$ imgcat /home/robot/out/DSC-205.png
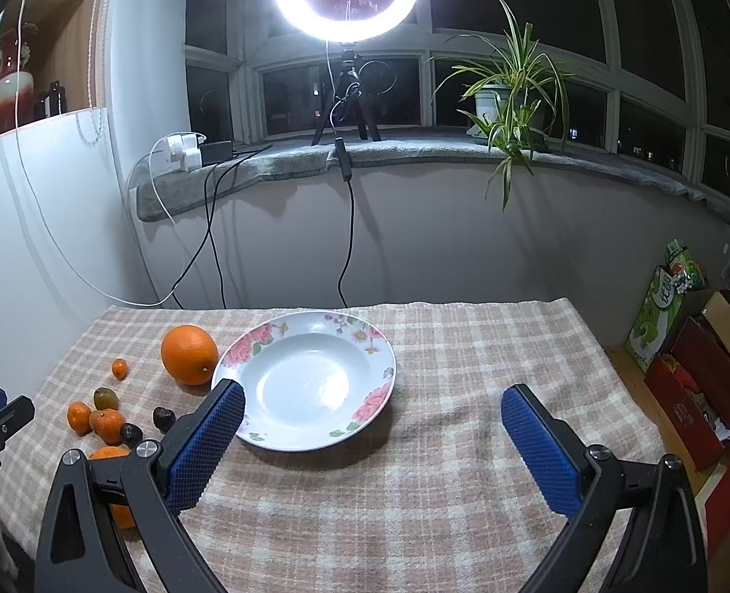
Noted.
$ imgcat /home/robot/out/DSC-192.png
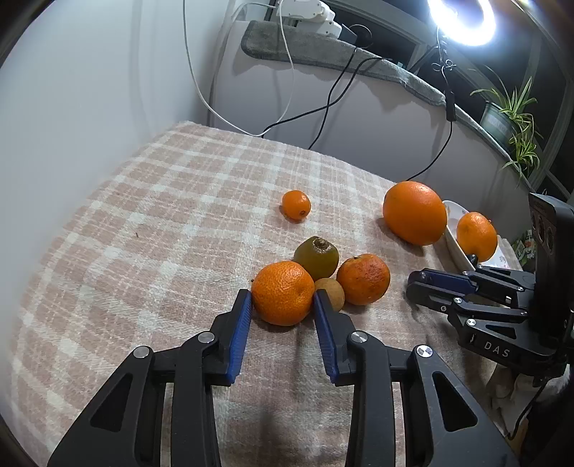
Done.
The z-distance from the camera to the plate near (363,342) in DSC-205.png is 32 cm.
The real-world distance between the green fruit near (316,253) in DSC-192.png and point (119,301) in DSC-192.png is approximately 13 cm.
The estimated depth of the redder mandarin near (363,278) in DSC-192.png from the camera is 13 cm.
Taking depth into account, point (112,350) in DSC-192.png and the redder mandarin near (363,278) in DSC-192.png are 16 cm apart.
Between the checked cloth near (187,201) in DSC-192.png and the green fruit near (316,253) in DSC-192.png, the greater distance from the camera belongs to the checked cloth.
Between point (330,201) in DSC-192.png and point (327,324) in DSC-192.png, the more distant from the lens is point (330,201) in DSC-192.png.
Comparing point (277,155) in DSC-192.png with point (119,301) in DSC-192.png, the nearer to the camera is point (119,301) in DSC-192.png.
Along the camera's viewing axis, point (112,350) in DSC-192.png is 8 cm out.
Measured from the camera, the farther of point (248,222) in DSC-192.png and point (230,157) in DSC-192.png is point (230,157) in DSC-192.png.
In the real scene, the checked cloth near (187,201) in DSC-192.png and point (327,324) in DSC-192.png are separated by 15 cm, point to point.
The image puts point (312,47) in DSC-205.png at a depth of 89 cm.
